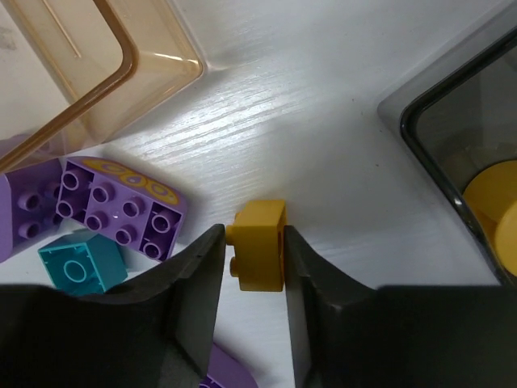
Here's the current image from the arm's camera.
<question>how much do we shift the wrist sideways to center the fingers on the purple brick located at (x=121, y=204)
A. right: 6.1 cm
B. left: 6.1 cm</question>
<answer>B</answer>
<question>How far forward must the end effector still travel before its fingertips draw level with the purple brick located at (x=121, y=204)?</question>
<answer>0.8 cm.</answer>
